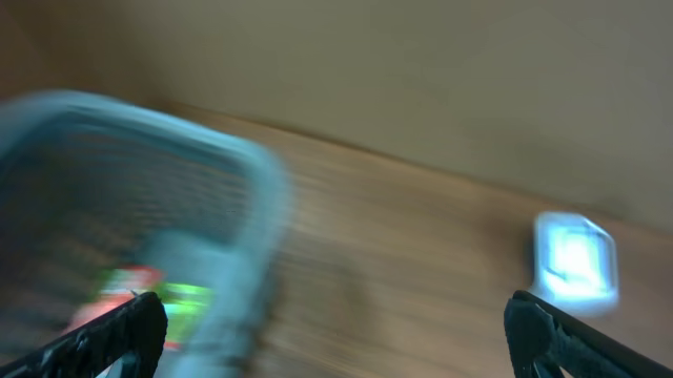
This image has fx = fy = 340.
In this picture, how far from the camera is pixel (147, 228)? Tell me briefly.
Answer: The distance between the lens and pixel (147, 228) is 54.4 centimeters.
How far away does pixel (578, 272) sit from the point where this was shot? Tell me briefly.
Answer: The distance from the camera to pixel (578, 272) is 48.3 centimeters.
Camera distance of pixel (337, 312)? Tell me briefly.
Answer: Pixel (337, 312) is at a depth of 52.0 centimeters.
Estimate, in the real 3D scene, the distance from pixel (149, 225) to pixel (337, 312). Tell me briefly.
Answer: The segment joining pixel (149, 225) and pixel (337, 312) has a length of 32.8 centimeters.
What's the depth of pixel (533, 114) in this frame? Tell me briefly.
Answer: Looking through the camera, pixel (533, 114) is about 48.1 centimeters away.
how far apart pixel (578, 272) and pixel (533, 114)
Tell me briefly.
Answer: Measured in 3D, the distance from pixel (578, 272) to pixel (533, 114) is 23.5 centimeters.
